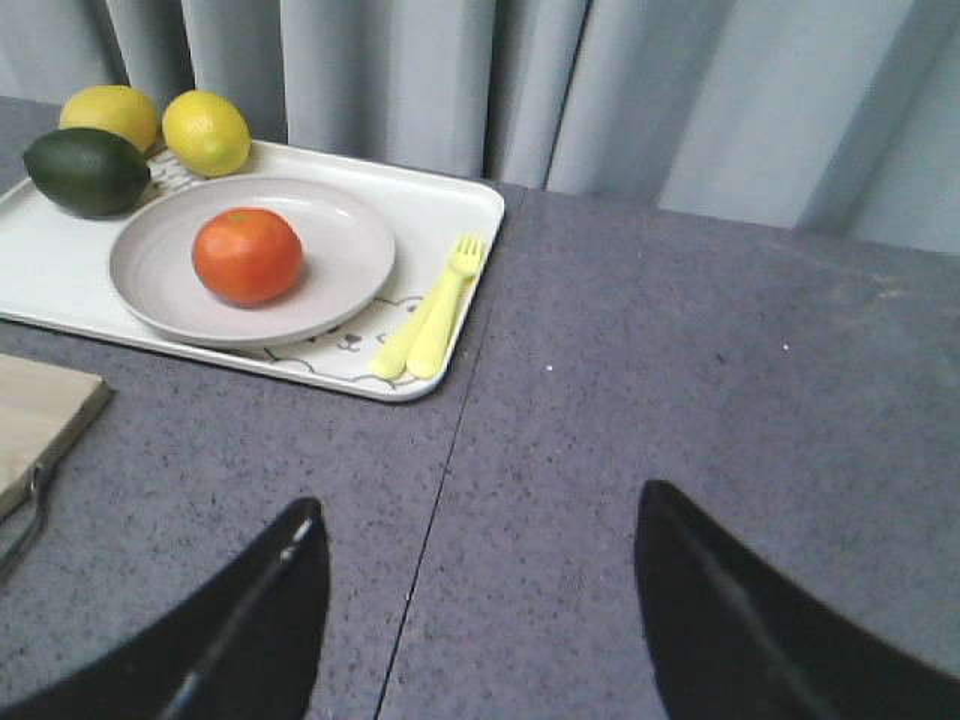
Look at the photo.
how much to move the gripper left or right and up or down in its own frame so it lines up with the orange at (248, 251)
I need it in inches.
6.1 to the left; 1.7 down
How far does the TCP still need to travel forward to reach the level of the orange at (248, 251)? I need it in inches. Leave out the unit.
14.8
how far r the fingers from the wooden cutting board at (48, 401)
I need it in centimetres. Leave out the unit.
40.4
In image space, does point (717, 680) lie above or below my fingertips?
below
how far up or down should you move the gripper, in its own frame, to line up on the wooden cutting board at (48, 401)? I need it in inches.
4.4 down
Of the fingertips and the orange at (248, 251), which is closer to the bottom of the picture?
the fingertips
